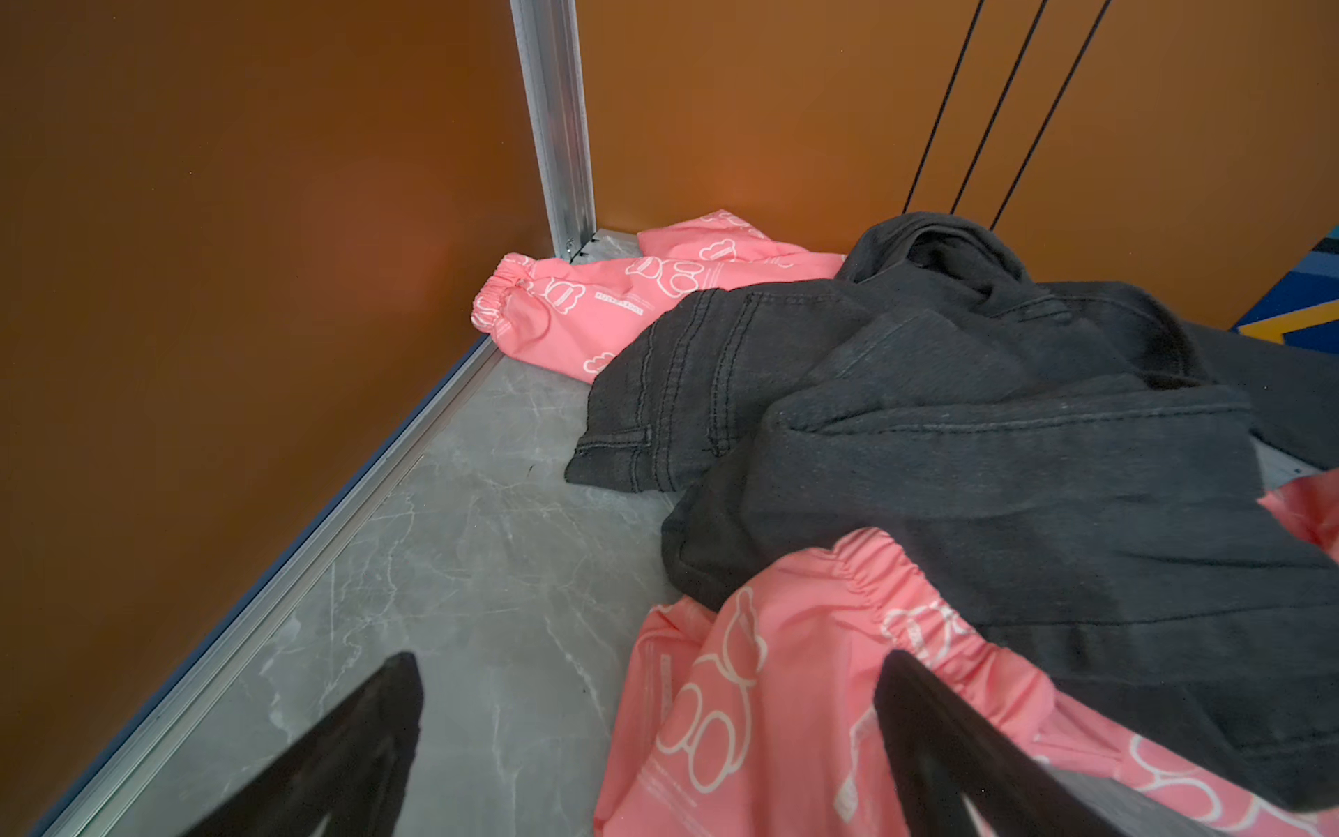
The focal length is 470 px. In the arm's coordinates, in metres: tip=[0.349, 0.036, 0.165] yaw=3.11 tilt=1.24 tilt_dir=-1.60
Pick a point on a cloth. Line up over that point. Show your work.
Cloth: at (927, 451)
Spot straight below the gripper: (652, 781)
Offset right in the image: about 0.111 m
Offset up in the image: about 0.091 m
Image right, in the arm's axes = (cos(yaw), sin(yaw)) = (cos(3.11), sin(3.11)) = (-1.000, 0.032)
Image up, in the arm's axes = (-sin(yaw), cos(yaw)) = (-0.032, -1.000)
Move = offset right * image right + offset up * image up = 0.111 * (-1.000, 0.032) + 0.091 * (-0.032, -1.000) = (-0.114, -0.087) m
Goal = tip + move = (0.349, 0.036) + (-0.114, -0.087) = (0.235, -0.051) m
Length of the move = sqrt((-0.114)^2 + (-0.087)^2) = 0.143 m
Lined up to begin with (within 0.02 m)? 0.143 >= 0.02, so no
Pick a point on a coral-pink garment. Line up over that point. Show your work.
Coral-pink garment: at (565, 315)
Spot straight below the gripper: (652, 781)
Offset right in the image: about -0.069 m
Offset up in the image: about 0.284 m
Image right, in the arm's axes = (cos(yaw), sin(yaw)) = (cos(3.11), sin(3.11)) = (-1.000, 0.032)
Image up, in the arm's axes = (-sin(yaw), cos(yaw)) = (-0.032, -1.000)
Move = offset right * image right + offset up * image up = -0.069 * (-1.000, 0.032) + 0.284 * (-0.032, -1.000) = (0.060, -0.286) m
Goal = tip + move = (0.349, 0.036) + (0.060, -0.286) = (0.409, -0.250) m
Length of the move = sqrt(0.060^2 + (-0.286)^2) = 0.292 m
Lined up to begin with (within 0.02 m)? 0.292 >= 0.02, so no
